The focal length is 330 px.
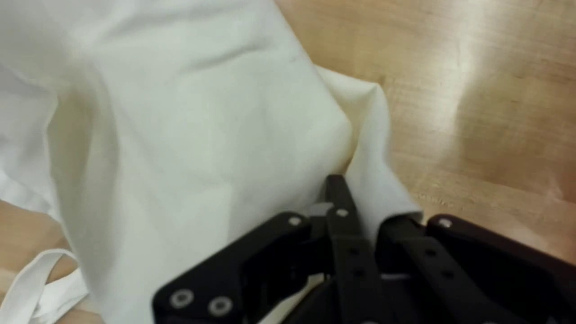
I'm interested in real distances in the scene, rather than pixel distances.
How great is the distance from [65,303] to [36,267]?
0.04 meters

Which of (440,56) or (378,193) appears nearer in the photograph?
(378,193)

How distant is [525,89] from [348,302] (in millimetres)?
214

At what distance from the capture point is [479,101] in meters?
0.22

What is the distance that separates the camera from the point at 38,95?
0.659 feet

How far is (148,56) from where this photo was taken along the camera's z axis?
19.6 centimetres

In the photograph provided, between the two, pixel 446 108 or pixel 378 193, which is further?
pixel 446 108

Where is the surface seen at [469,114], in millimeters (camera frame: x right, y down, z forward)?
(121, -32, 221)

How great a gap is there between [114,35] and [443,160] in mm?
227

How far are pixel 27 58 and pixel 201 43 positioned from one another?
0.10 m

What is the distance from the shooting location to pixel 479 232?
0.373 feet

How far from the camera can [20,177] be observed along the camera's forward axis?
212mm

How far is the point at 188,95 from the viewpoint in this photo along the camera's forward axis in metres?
0.20

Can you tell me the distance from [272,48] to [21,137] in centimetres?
16.5

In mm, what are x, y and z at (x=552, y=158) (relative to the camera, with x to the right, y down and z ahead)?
(183, -3, 229)

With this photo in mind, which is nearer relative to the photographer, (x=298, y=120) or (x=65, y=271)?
(x=298, y=120)

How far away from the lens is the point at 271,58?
0.19 metres

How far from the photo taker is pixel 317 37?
0.684ft

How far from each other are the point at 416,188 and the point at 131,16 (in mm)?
216

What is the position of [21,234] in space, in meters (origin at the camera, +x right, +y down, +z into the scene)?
(-0.224, 0.061, 0.278)

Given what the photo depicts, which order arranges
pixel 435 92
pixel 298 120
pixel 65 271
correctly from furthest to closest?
pixel 65 271
pixel 435 92
pixel 298 120

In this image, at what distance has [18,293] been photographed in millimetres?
290

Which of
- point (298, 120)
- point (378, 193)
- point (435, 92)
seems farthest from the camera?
point (435, 92)
